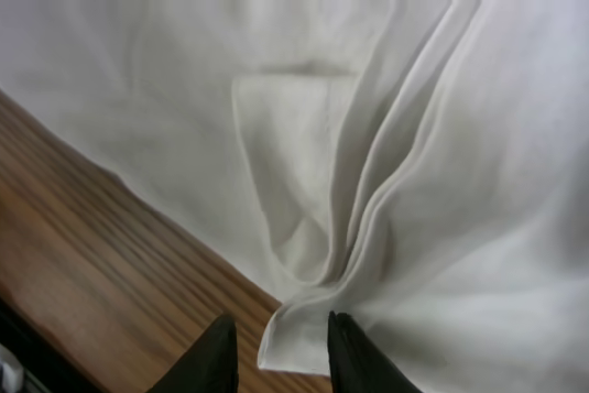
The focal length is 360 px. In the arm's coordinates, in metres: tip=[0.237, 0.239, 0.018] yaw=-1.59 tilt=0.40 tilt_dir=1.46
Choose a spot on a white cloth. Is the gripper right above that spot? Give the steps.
White cloth: pixel (388, 144)
Where the gripper would land: (318, 281)
Offset right in the image ~ 0.017 m
Offset up in the image ~ 0.045 m
Image right, in the arm's axes = (cos(yaw), sin(yaw)) = (cos(-1.59), sin(-1.59)) = (-0.019, -1.000)
Image up, in the arm's axes = (-sin(yaw), cos(yaw)) = (1.000, -0.019)
Move = offset right * image right + offset up * image up = 0.017 * (-0.019, -1.000) + 0.045 * (1.000, -0.019) = (0.045, -0.018) m
New position = tip + move = (0.237, 0.239) + (0.045, -0.018) = (0.282, 0.221) m
Distance to move = sqrt(0.045**2 + (-0.018)**2) = 0.048 m
Lined up (within 0.02 m)? 0.048 >= 0.02, so no
